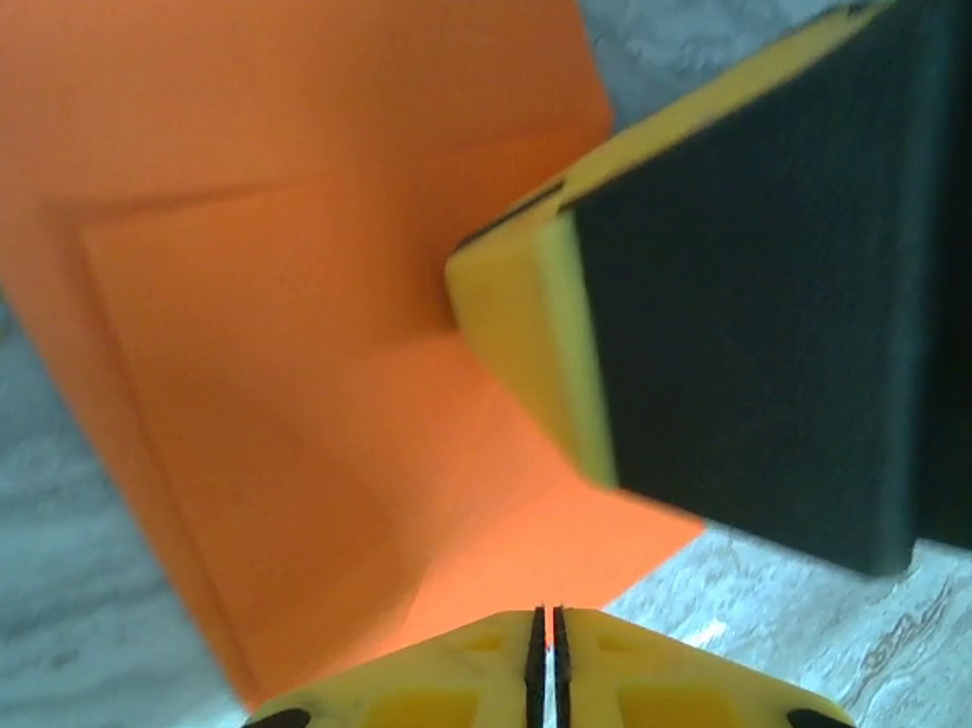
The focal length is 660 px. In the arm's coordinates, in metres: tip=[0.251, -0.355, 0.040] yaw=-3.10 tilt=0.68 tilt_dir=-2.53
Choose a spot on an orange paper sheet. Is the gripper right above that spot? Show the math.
Orange paper sheet: pixel (241, 177)
Spot straight below the gripper: (462, 584)
Error right in the picture ~ -0.032 m
Error up in the picture ~ 0.065 m
Picture right, in the arm's axes = (cos(yaw), sin(yaw)) = (cos(-3.10), sin(-3.10)) = (-0.999, -0.042)
Picture up, in the arm's axes = (-sin(yaw), cos(yaw)) = (0.042, -0.999)
Move = error right * picture right + error up * picture up = -0.032 * (-0.999, -0.042) + 0.065 * (0.042, -0.999) = (0.035, -0.064) m
Target = tip + move = (0.251, -0.355) + (0.035, -0.064) = (0.286, -0.419) m
Distance to move = sqrt(0.035**2 + (-0.064)**2) = 0.073 m
Lined up (within 0.02 m)? 0.073 >= 0.02, so no
